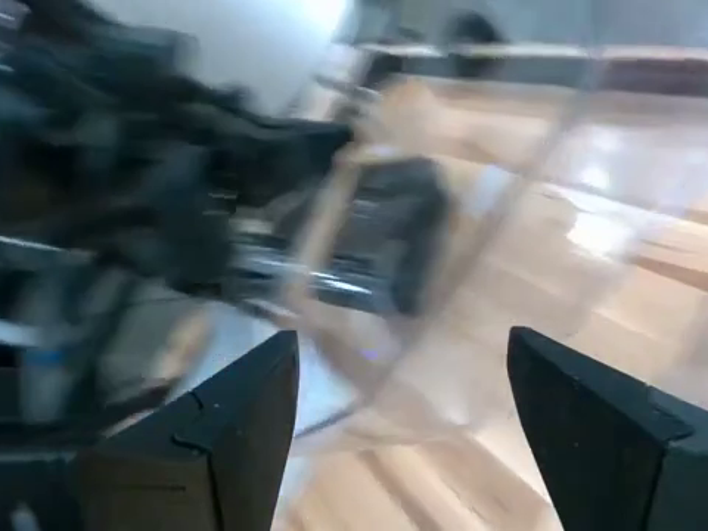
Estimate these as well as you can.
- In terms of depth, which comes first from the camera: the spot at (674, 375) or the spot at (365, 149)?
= spot at (674, 375)
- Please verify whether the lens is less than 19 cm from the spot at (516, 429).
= no
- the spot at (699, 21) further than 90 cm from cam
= no
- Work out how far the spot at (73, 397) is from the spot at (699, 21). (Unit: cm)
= 110.4
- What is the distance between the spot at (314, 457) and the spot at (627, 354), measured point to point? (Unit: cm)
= 32.4
